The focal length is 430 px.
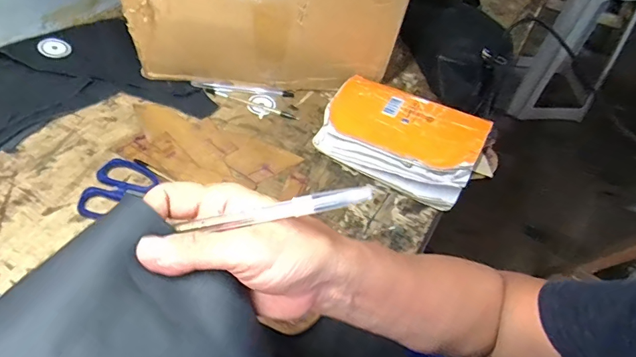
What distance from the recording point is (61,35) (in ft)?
2.16

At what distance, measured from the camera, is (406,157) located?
20.45 inches

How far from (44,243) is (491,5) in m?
0.85

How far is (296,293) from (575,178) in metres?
1.70

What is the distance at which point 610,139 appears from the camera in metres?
1.68

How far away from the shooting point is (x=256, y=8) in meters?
0.51

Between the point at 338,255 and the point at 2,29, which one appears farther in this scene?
the point at 2,29

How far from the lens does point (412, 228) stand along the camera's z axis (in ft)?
1.70

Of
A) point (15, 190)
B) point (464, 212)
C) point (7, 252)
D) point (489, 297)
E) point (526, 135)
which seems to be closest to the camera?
point (489, 297)

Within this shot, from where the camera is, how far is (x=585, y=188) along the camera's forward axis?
1.60 metres

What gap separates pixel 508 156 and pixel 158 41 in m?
1.46

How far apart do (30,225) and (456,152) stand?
19.33 inches

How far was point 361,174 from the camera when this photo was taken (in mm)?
554

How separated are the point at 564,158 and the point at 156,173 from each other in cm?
163.5

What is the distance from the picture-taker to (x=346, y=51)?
58.5 cm

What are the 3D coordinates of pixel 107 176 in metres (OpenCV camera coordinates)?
(-0.251, -0.002, 0.512)

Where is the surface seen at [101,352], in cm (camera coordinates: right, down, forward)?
(-9.0, 7.3, 17.9)

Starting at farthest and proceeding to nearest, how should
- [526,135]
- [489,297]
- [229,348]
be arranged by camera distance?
1. [526,135]
2. [489,297]
3. [229,348]

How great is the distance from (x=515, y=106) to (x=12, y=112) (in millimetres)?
1659

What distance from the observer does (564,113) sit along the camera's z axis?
5.690 ft

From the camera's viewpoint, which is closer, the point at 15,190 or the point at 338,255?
the point at 338,255

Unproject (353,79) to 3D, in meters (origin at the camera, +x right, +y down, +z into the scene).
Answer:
(0.049, -0.139, 0.599)

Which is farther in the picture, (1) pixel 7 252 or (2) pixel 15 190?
(2) pixel 15 190
